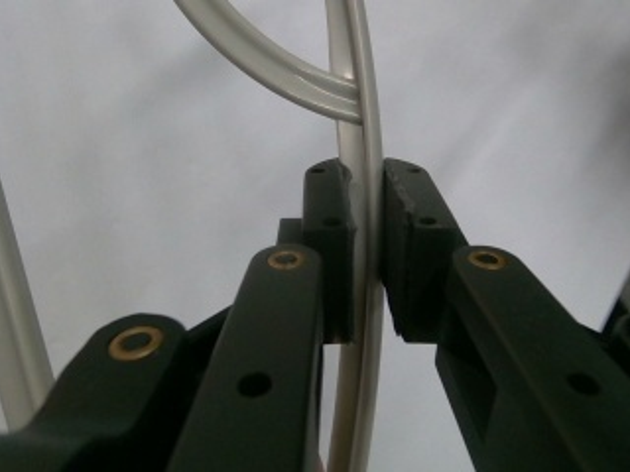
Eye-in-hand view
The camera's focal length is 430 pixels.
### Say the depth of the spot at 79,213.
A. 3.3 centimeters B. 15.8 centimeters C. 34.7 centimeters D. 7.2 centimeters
B. 15.8 centimeters

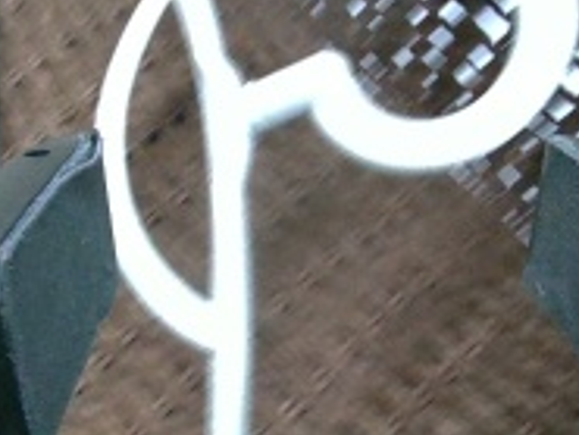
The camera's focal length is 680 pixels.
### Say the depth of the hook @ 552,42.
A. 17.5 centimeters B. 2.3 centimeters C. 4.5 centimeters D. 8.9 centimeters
A. 17.5 centimeters

